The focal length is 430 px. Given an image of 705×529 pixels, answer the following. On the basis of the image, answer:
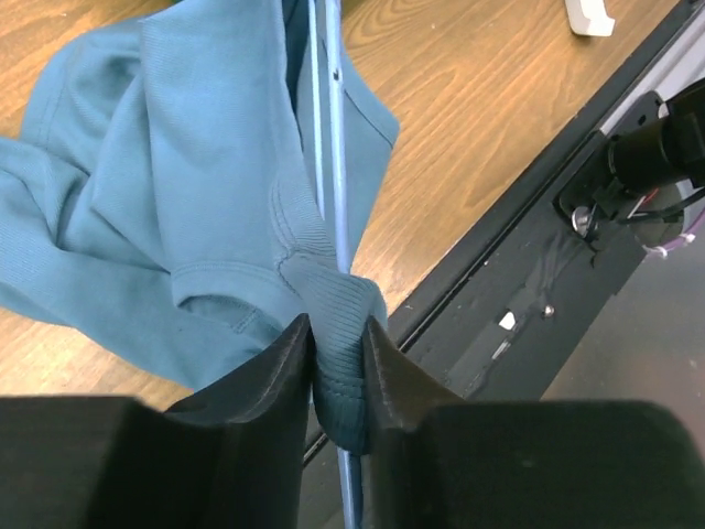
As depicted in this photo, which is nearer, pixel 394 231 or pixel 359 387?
pixel 359 387

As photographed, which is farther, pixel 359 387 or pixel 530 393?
pixel 530 393

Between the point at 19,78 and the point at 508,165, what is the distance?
0.386m

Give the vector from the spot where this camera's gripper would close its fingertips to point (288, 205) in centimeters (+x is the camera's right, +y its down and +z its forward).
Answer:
(-2.0, -4.4, 2.1)

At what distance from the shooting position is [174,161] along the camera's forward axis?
257 mm

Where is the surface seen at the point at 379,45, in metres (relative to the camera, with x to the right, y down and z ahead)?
(0.021, -0.194, 0.372)

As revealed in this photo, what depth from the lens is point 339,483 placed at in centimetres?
32.3

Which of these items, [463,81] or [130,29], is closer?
[130,29]

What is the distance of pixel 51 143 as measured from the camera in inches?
11.04

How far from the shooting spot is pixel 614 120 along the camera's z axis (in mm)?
451

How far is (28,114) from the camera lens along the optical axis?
27.8cm

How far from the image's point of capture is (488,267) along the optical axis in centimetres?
38.5

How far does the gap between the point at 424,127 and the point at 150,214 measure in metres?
0.238

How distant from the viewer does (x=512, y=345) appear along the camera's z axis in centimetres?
38.2

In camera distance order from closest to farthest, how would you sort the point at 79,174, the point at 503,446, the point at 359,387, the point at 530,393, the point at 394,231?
the point at 503,446, the point at 359,387, the point at 79,174, the point at 394,231, the point at 530,393

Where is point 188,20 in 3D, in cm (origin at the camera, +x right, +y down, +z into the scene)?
(-9.8, -14.7, 25.2)

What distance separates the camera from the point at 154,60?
0.820 ft

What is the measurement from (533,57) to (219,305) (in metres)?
0.384

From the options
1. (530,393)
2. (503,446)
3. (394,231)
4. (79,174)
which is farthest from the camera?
(530,393)

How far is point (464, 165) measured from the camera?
38.7 cm

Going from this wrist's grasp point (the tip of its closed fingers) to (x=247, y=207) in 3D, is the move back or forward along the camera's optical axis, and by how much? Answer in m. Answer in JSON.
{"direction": "forward", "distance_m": 0.112}

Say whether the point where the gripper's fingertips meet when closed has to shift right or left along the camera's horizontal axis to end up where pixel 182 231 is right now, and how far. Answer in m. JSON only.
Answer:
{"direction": "left", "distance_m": 0.096}

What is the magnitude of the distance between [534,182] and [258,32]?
28.2 centimetres

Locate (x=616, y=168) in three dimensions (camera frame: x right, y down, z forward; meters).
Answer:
(0.260, -0.101, 0.426)

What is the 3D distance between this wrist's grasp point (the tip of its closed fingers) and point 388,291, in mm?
204

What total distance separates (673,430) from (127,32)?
0.346 meters

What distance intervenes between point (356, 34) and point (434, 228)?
0.179 m
